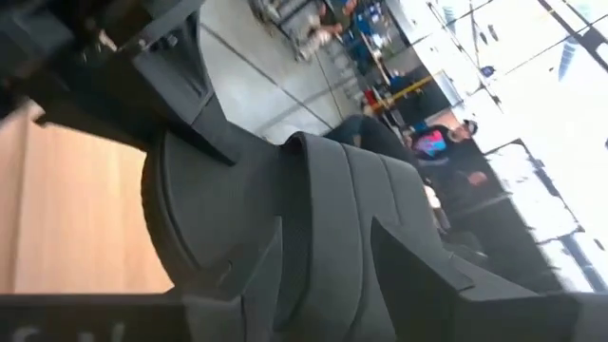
Please verify whether the lens is less than 610 cm from the person @ (432, 147). Reply YES or NO.
YES
how about point (317, 127), is it farther than 600 cm from the camera
Reply YES or NO.
NO
what is distance between point (17, 288) and the person @ (432, 147)
(in centimeters) Just the number.
365
Is point (574, 184) nearer the camera than point (111, 89) is? Reply YES or NO.
NO
how far away is point (17, 288) from the camera in this shot
(in centimeters) Just the number.
21
